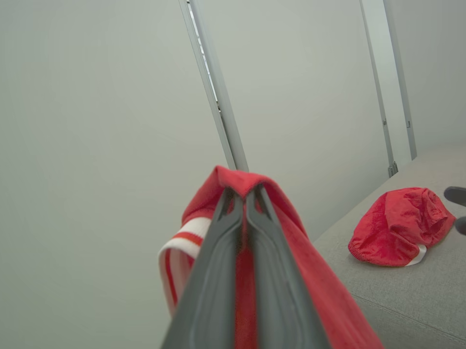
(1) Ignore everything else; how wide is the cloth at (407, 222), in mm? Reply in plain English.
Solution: Close to 135 millimeters.
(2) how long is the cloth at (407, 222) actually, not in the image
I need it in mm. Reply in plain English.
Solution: It's 189 millimeters long.
